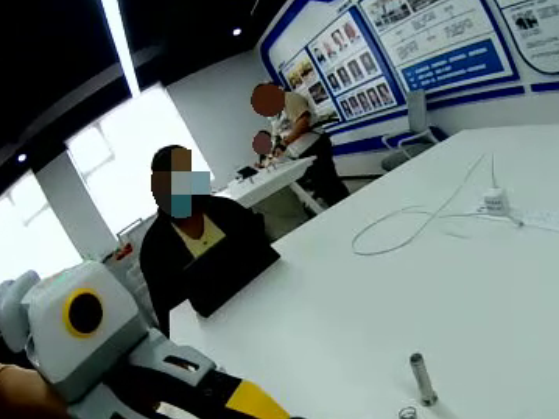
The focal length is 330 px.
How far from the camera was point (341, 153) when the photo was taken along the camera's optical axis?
452.1cm

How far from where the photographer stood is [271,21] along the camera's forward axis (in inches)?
158.28

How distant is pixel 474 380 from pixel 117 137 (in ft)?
16.95

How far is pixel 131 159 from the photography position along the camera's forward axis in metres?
4.56

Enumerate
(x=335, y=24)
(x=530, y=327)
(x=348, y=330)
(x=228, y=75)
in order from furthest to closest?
(x=228, y=75)
(x=335, y=24)
(x=348, y=330)
(x=530, y=327)

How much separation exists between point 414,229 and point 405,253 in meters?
0.08

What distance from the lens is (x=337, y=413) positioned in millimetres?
270

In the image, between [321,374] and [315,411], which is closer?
[315,411]

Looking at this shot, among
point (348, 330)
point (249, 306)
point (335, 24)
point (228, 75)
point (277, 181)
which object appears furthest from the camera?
point (228, 75)

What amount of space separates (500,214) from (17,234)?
225.80 inches

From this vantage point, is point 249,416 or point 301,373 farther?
point 301,373

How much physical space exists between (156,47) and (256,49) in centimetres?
175.2

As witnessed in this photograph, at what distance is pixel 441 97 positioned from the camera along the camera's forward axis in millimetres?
2439

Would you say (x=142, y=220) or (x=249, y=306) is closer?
(x=249, y=306)

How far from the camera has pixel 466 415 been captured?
0.20 metres

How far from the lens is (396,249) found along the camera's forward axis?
524 mm

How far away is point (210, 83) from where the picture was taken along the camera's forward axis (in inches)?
190.94

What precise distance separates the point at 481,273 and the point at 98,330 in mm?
411

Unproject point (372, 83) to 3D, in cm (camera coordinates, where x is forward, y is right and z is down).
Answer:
(312.1, 92.7, -133.3)

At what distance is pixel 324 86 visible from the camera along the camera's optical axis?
393.4 centimetres

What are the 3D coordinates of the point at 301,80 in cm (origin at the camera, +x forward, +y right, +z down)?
(432.9, 28.0, -181.9)

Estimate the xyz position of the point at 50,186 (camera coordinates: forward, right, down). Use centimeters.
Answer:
(418.3, -351.5, -53.6)

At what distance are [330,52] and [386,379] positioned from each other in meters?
3.72
